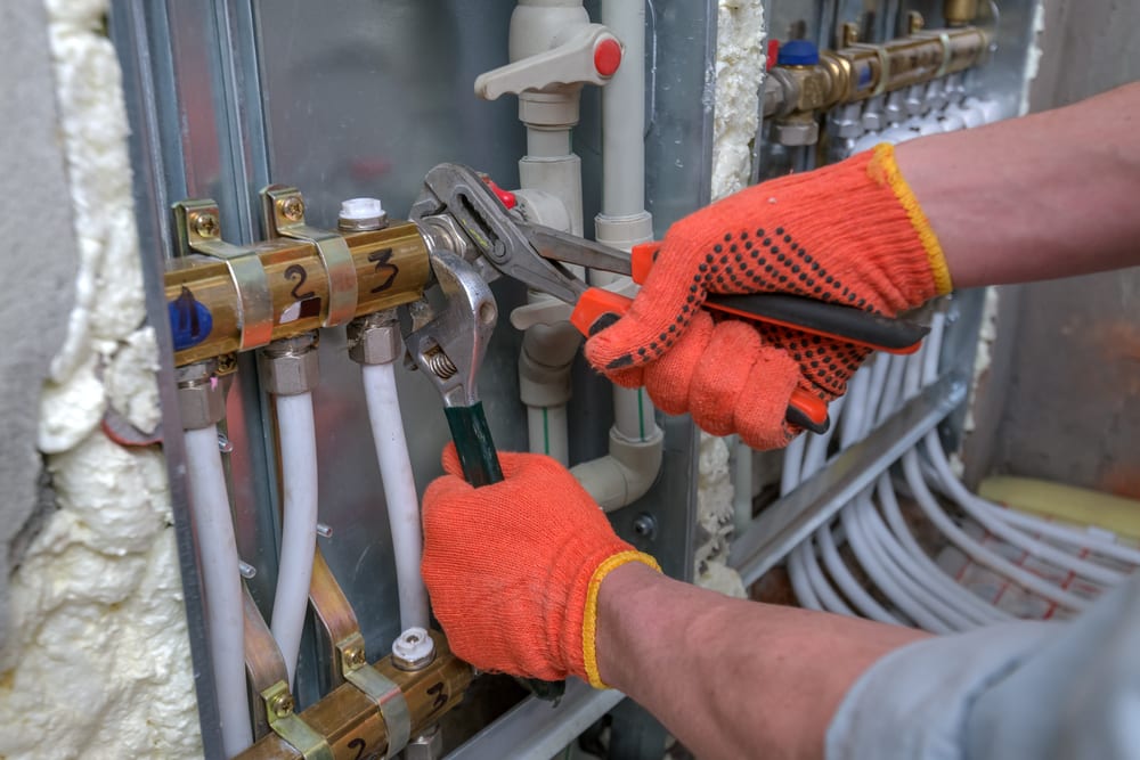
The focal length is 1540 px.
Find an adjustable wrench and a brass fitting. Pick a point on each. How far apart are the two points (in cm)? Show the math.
Adjustable wrench: at (458, 373), depth ≈ 79.7 cm
Brass fitting: at (284, 286), depth ≈ 71.1 cm
Offset in the image plane ≈ 8.4 cm
Depth offset = 79.7 − 71.1 = 8.6 cm
Straight-line distance = √(offset in the image plane² + depth offset²) = √(8.4² + 8.6²) = 12.0 cm
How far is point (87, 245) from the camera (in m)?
0.606
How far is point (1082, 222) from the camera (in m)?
0.805
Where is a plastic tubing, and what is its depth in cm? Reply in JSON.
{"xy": [295, 522], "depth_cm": 77.7}
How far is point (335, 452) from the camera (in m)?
0.858
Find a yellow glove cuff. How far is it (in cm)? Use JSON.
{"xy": [593, 609], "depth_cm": 76.0}
